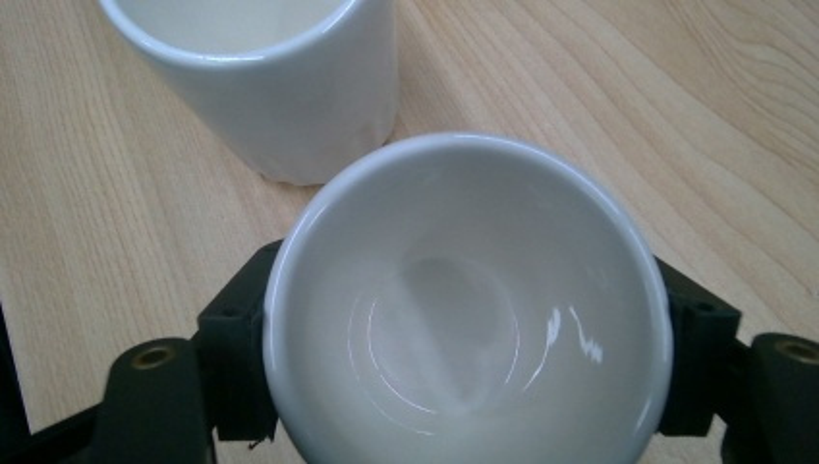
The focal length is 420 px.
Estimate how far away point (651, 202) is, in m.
0.141
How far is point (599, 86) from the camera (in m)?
0.154
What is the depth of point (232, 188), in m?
0.145
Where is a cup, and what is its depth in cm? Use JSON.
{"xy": [468, 343], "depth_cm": 10.0}
